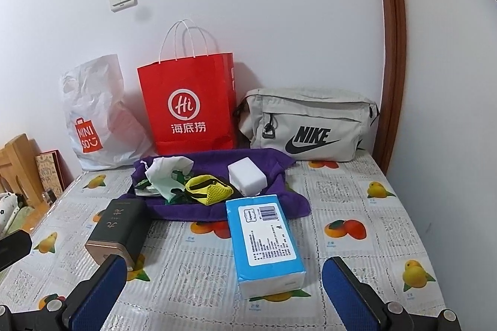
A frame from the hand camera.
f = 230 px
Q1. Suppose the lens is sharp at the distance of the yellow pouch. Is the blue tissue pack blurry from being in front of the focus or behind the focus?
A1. in front of the focus

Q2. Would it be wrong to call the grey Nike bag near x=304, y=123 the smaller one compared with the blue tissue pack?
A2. yes

